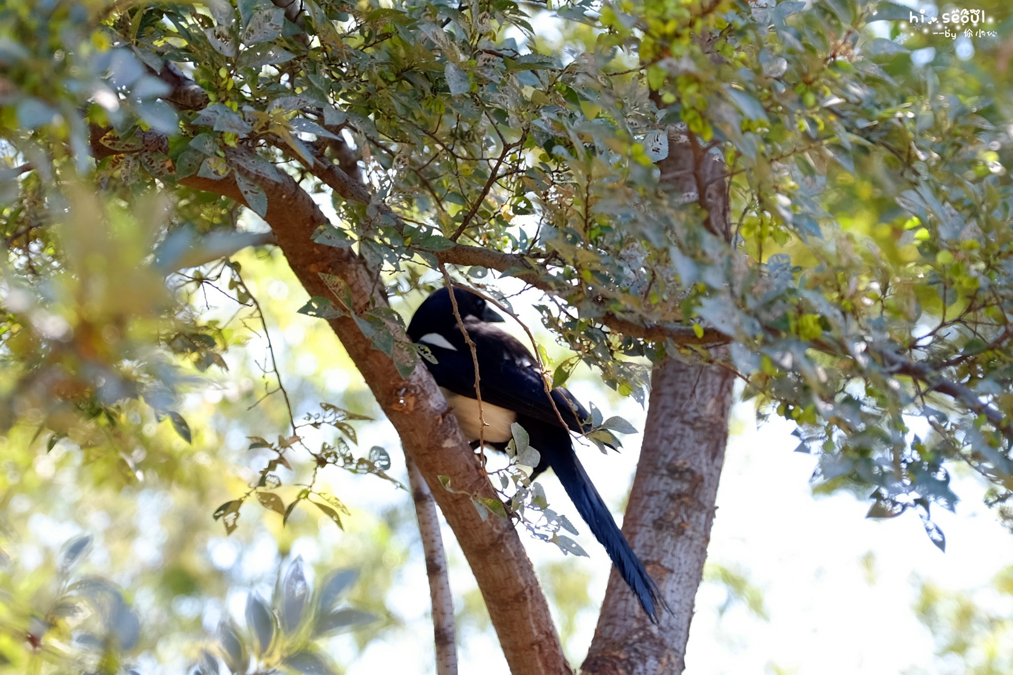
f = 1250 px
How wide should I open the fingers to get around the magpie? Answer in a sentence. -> A grasp on the magpie requires a jaw opening of about 11.3 cm.
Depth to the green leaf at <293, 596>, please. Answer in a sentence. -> The green leaf at <293, 596> appears at a camera distance of 71.4 cm.
